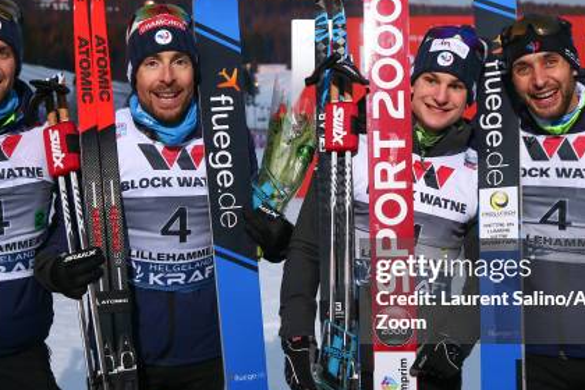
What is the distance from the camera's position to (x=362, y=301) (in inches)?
133

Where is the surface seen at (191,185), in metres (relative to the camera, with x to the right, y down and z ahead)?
(-0.40, -0.04, 3.44)

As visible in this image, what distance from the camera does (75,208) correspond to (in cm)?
330

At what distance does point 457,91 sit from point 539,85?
1.06 ft

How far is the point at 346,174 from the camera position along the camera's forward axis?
10.6 ft

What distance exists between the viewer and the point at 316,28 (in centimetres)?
337

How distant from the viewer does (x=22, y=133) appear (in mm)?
3306

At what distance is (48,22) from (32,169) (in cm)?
4307

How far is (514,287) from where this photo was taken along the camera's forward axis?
3459mm

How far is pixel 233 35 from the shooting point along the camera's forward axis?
3.59 metres

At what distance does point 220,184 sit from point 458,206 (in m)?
0.92

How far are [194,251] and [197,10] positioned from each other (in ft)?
3.20

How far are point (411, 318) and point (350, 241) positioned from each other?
1.25 ft

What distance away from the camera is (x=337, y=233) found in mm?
3224

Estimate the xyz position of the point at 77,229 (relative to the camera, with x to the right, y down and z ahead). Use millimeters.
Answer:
(-813, 129, 3317)

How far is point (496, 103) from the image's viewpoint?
11.3ft

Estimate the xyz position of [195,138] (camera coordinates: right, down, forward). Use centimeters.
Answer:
(-39, -22, 350)

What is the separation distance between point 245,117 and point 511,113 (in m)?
1.04
